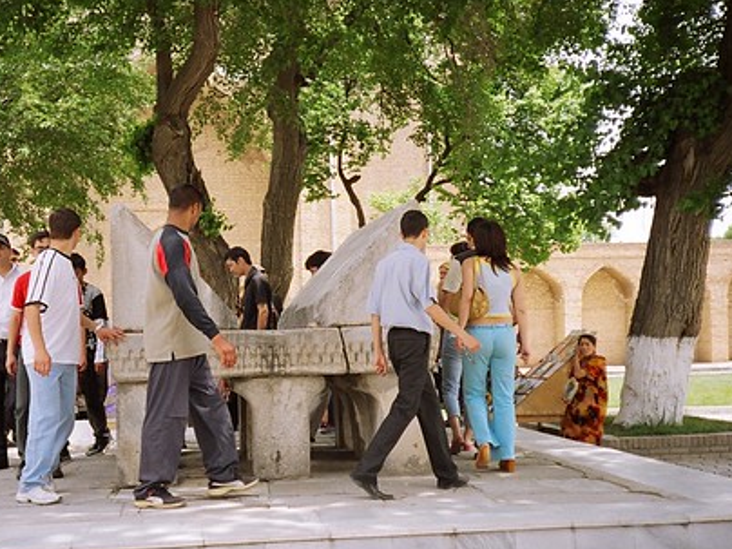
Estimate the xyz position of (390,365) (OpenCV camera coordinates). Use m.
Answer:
(0.16, 0.61, 6.68)

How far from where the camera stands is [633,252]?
1479 inches

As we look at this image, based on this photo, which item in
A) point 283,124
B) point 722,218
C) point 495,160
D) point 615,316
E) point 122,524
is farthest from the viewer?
point 615,316

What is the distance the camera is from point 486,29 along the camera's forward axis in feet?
51.0

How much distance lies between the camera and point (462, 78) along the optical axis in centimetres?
1634

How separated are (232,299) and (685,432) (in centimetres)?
752

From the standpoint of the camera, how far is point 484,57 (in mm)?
15921

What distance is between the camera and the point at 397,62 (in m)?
16.4

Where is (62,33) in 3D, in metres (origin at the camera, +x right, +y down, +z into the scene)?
(-4.67, -3.71, 15.28)

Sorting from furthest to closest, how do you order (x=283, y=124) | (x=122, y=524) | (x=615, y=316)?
(x=615, y=316), (x=283, y=124), (x=122, y=524)

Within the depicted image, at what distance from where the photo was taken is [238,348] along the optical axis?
6493 mm

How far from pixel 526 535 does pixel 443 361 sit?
364cm

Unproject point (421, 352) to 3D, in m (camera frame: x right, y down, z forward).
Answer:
(0.33, 0.47, 5.98)

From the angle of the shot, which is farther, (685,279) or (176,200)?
(685,279)

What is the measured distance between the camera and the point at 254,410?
672cm

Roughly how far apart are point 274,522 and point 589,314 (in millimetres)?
34744

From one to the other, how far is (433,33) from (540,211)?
5881 millimetres

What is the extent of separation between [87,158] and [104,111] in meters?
1.12

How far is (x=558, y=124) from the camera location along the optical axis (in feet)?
70.7

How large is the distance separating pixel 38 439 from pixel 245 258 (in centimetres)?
396

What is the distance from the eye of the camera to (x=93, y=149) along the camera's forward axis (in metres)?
20.7

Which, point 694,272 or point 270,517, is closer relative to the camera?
point 270,517

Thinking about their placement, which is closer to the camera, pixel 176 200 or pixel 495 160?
pixel 176 200
